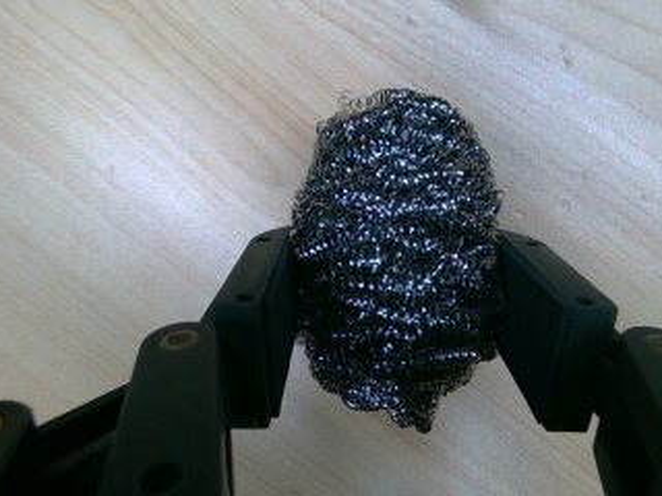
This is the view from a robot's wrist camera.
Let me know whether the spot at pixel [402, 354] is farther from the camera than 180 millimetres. Nope.
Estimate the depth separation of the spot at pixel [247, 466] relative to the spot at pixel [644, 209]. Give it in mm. About 22 millimetres.
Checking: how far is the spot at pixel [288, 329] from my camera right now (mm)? About 87 millimetres.
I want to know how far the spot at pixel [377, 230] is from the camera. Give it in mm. About 78 millimetres.
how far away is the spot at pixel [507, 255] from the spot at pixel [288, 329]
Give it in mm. About 45 millimetres.
